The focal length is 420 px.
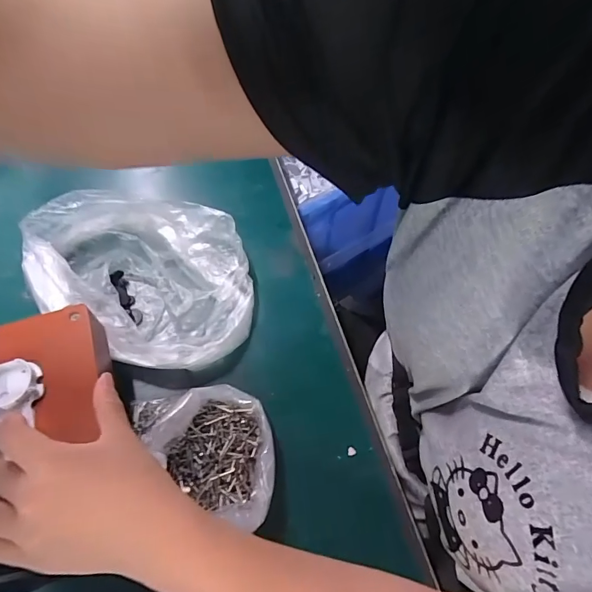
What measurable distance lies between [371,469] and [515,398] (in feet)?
0.48

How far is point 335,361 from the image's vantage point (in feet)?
1.27

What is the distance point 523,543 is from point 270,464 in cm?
17.4

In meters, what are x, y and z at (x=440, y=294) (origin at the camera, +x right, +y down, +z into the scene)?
(0.087, -0.001, 0.252)

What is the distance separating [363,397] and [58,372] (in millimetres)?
248

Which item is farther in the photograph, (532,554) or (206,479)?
(206,479)

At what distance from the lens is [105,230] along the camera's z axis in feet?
1.39

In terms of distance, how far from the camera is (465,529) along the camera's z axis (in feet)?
0.81

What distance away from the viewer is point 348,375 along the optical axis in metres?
0.38

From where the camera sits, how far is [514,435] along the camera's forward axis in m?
0.23

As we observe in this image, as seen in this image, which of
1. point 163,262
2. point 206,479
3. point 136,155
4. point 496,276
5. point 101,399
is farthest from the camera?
point 163,262

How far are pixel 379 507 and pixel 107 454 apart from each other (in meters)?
0.20

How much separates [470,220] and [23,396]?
306 millimetres

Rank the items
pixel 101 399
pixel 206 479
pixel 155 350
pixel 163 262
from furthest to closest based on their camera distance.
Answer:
pixel 163 262 > pixel 155 350 > pixel 206 479 > pixel 101 399

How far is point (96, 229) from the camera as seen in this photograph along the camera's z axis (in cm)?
42.2

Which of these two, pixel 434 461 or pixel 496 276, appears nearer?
pixel 496 276

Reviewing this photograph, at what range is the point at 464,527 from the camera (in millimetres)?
246

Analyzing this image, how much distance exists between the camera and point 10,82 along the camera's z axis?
17.7cm

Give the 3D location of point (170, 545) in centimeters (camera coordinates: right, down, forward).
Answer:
(-6.8, 13.6, 22.6)

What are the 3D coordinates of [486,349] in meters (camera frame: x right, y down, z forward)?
(0.114, 0.032, 0.250)

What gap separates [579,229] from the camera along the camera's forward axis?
193 mm

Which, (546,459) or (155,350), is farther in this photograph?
(155,350)

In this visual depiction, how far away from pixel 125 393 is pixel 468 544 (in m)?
0.28
